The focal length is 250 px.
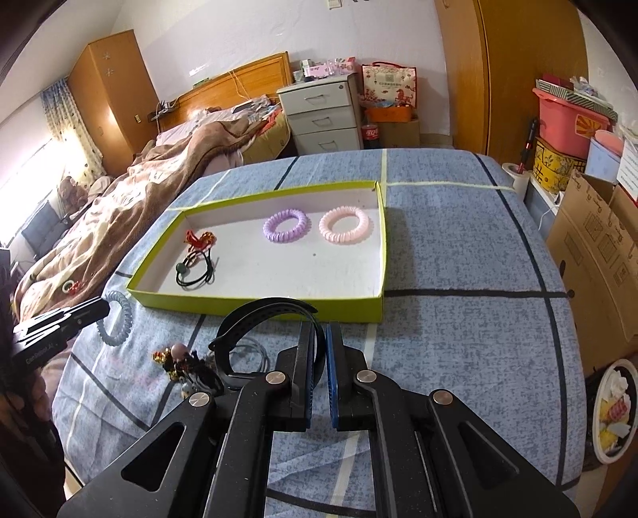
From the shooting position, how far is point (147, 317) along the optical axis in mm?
231

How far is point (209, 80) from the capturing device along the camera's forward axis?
1399mm

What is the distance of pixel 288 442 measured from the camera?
0.419 ft

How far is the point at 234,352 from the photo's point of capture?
0.596 feet

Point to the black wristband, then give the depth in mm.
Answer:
[259, 315], 133 mm

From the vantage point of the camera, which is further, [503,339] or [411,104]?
[411,104]

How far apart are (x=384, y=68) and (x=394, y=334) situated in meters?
1.594

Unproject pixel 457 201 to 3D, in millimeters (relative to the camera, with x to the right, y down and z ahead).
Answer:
(160, -75, 240)

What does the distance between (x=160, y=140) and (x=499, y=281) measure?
7.769 feet

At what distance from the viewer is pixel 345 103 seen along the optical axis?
42.09 inches

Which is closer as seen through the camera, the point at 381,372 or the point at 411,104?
the point at 381,372

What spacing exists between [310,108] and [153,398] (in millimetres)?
1384

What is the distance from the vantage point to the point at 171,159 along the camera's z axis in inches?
44.00

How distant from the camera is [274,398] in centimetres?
6.8

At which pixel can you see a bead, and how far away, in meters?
[195,271], 0.260 meters

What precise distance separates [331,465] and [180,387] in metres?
0.135

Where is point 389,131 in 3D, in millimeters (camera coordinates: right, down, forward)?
(459, -863, 1336)

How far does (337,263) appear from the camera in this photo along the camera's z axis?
0.219 meters

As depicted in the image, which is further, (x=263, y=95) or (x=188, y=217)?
(x=263, y=95)
